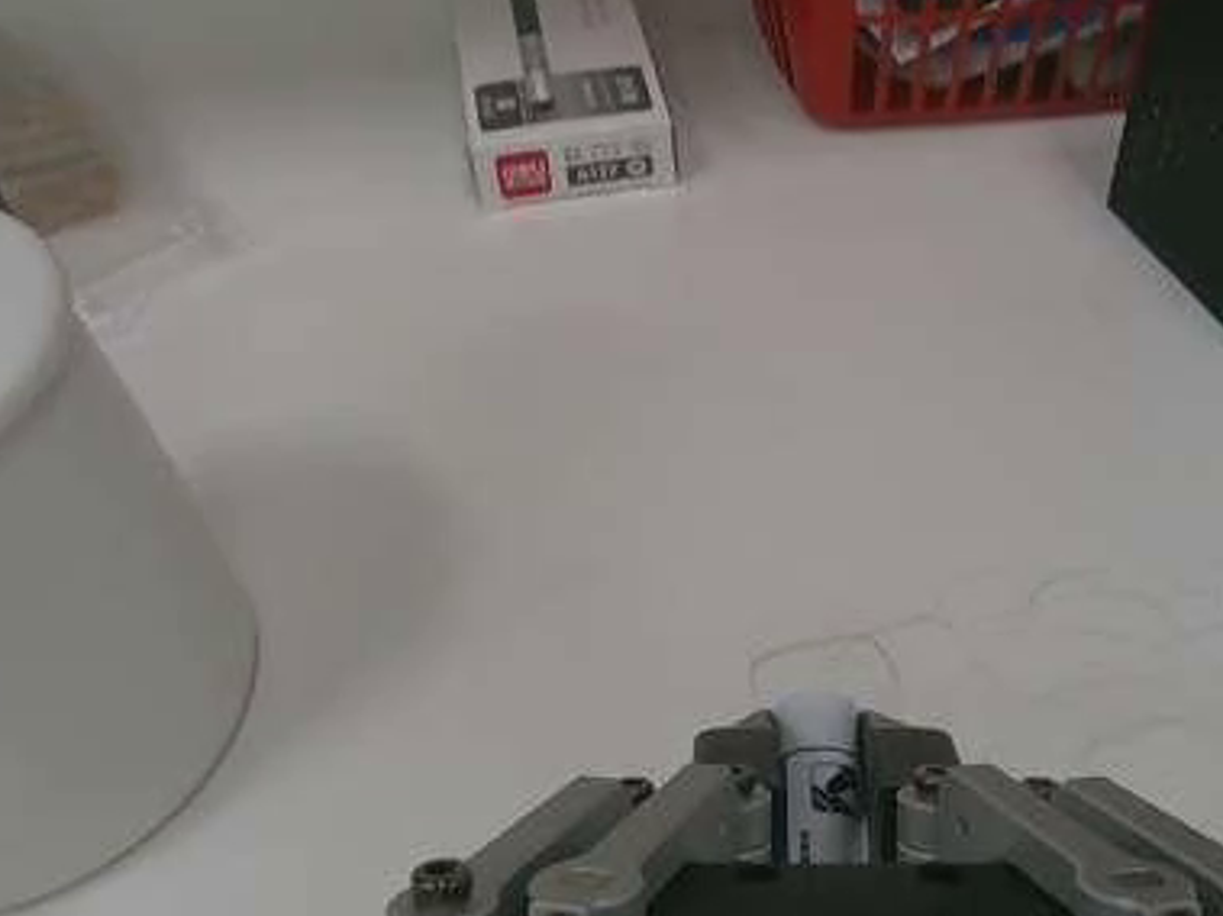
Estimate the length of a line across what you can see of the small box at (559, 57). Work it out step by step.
Real span ≈ 5.7 cm
Endpoints: (458, 72), (646, 45)
Span in pixels = √((646 − 458)² + (72 − 45)²) = 190 px
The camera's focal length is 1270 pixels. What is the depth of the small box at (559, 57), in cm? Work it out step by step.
Depth = focal length × real span / span in pixels = 1270 × 5.7 / 190 = 38.1 cm
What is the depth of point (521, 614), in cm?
26.7
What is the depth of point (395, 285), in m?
0.343
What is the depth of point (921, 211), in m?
0.363
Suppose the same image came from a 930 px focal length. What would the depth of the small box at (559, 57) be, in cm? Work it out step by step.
Depth = focal length × real span / span in pixels = 930 × 5.7 / 190 = 27.9 cm
